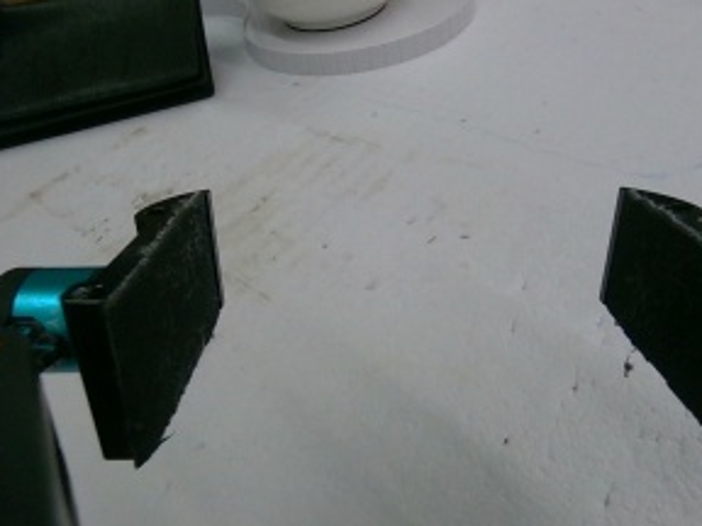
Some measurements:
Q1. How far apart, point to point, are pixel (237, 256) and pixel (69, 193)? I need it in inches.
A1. 4.9 inches.

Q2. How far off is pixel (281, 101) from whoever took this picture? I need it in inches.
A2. 12.5 inches.

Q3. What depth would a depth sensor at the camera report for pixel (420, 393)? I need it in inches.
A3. 6.6 inches.

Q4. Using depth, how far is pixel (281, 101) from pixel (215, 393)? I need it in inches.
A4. 7.7 inches.

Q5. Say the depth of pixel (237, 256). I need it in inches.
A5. 9.0 inches.

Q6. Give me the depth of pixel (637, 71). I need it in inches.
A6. 10.7 inches.

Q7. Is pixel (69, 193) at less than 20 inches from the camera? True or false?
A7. True.

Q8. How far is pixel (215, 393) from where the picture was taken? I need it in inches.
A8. 7.2 inches.

